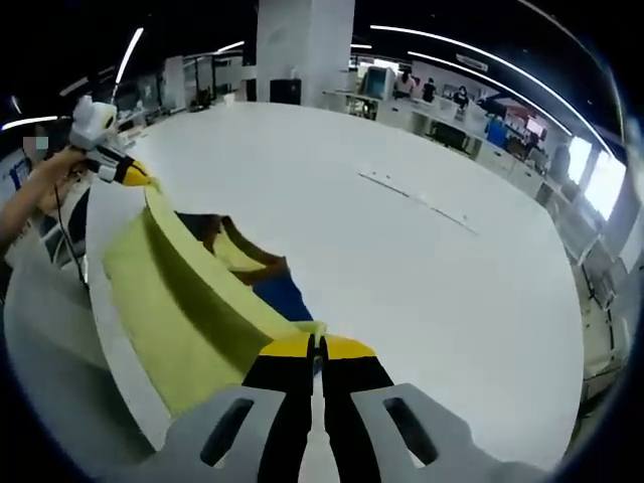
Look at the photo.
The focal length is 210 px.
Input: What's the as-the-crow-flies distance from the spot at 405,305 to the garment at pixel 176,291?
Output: Around 10.7 in
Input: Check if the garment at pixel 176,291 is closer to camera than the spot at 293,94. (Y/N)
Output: Y
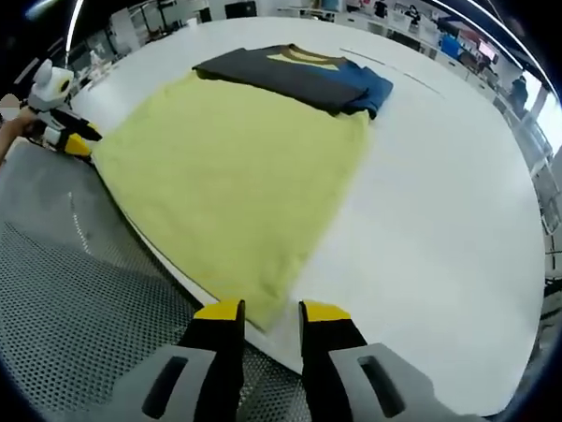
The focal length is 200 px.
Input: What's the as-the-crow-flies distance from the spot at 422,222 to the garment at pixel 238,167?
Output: Around 7.0 in
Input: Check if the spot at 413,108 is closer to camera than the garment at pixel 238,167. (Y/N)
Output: N
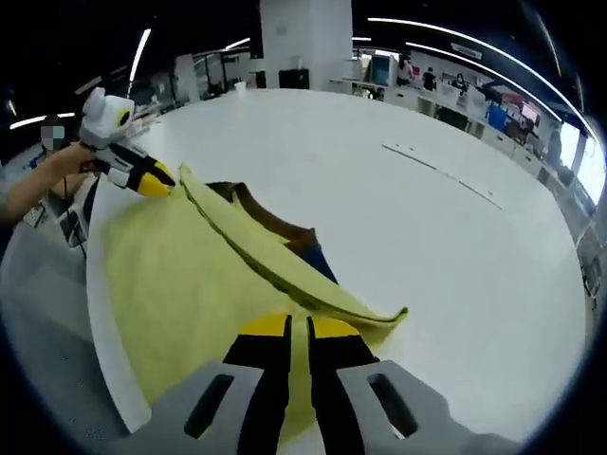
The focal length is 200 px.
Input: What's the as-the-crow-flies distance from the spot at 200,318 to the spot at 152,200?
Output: Around 9.1 in
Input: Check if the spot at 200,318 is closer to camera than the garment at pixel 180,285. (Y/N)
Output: Y
